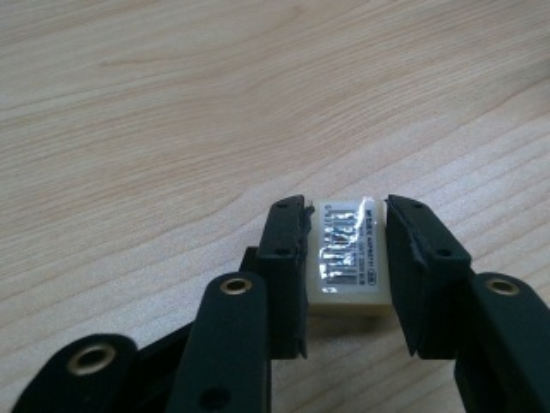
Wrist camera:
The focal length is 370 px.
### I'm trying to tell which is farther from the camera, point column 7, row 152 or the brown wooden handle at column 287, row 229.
No brown wooden handle in view.

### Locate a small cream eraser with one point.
column 349, row 262

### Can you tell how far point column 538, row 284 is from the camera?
4.0 inches.

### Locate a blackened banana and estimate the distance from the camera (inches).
Not in frame.

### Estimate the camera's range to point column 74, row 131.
6.0 inches.

